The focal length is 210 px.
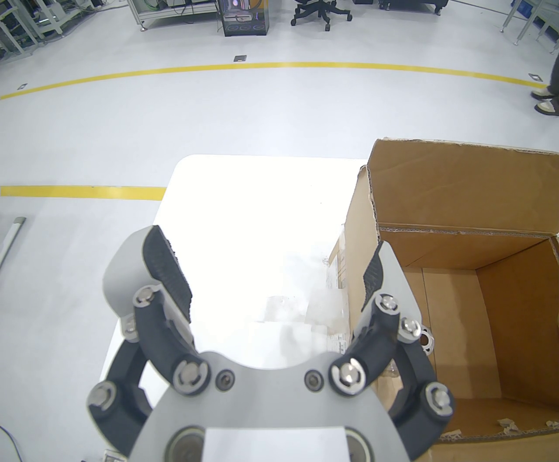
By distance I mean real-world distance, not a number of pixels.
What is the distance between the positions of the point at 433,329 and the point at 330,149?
1284 mm

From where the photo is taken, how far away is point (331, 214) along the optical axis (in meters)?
0.476

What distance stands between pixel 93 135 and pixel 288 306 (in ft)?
6.943

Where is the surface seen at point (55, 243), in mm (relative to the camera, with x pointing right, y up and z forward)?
(-1332, -63, 1202)

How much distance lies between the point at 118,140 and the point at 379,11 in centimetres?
337.0

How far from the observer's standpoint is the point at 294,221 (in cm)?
47.3

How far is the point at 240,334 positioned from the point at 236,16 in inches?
117.18

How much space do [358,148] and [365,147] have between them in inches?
2.04

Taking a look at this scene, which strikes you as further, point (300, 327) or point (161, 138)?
point (161, 138)

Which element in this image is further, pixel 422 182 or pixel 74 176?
pixel 74 176

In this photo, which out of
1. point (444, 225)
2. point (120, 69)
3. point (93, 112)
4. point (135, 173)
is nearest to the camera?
point (444, 225)

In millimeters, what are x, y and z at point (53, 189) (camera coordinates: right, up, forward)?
(-1564, 317, 1386)

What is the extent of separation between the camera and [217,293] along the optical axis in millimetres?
414

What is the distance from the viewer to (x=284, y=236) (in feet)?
1.505

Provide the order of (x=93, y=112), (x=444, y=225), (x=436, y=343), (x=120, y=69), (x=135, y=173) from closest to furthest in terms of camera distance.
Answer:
(x=444, y=225) → (x=436, y=343) → (x=135, y=173) → (x=93, y=112) → (x=120, y=69)

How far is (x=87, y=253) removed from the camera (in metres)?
1.166

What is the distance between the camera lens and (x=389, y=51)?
6.295ft

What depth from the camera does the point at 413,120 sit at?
4.901 ft

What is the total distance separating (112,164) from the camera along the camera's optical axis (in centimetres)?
144.8

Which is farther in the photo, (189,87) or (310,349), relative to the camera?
(189,87)

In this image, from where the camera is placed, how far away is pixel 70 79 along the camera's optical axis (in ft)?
6.609

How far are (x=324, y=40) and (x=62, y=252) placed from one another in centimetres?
290.0

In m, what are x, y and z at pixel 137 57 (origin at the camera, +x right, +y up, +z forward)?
(-1.444, 1.879, 2.083)
